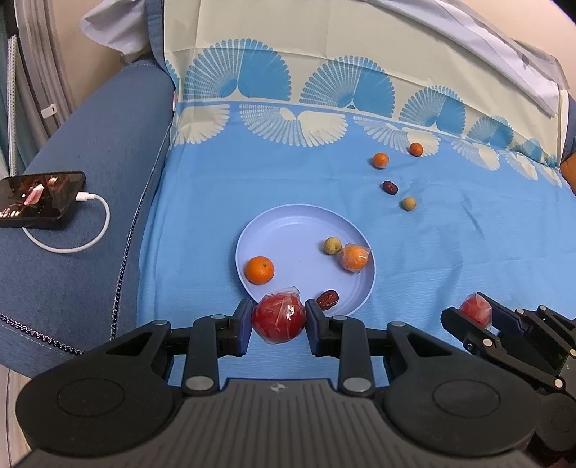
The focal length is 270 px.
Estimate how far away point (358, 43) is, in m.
0.52
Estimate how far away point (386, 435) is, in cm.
4.1
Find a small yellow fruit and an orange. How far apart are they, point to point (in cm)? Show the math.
Small yellow fruit: pixel (333, 246), depth ≈ 38.4 cm
Orange: pixel (259, 270), depth ≈ 33.9 cm
Difference in the image plane ≈ 10.8 cm
Depth difference = 38.4 - 33.9 = 4.5 cm
Straight-line distance = sqrt(difference in the image plane^2 + depth difference^2) = sqrt(10.8^2 + 4.5^2) = 11.7 cm
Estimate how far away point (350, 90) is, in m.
0.61
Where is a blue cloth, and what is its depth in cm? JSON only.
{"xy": [115, 138], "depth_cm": 32.6}
